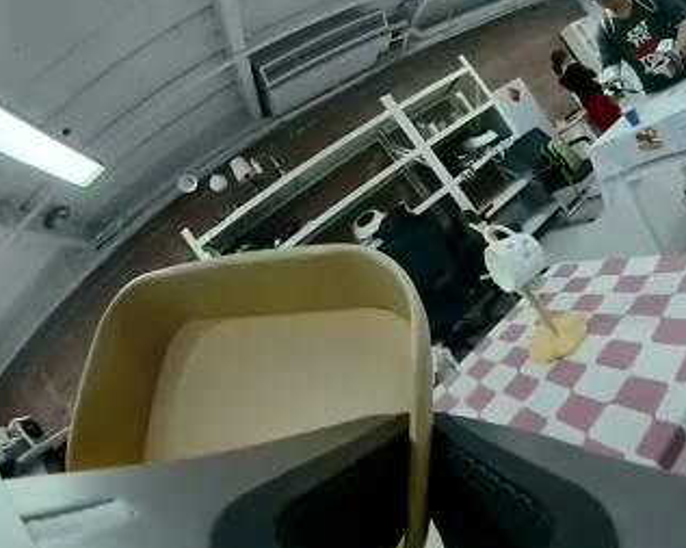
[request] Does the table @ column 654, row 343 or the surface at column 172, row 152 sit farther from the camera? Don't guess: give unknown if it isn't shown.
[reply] the surface at column 172, row 152
